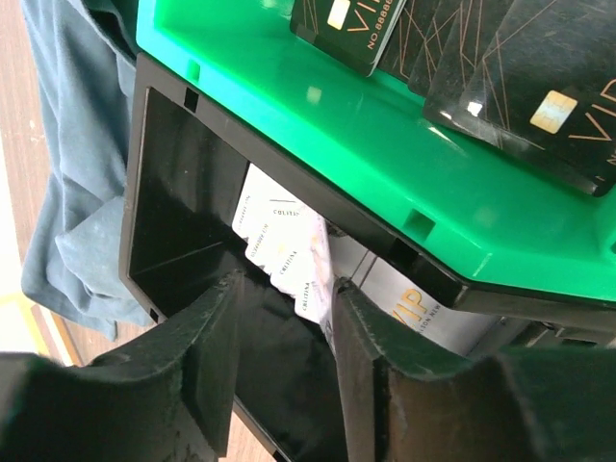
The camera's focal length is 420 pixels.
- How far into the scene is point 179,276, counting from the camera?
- 21.8 cm
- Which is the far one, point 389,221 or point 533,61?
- point 533,61
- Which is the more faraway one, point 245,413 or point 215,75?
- point 245,413
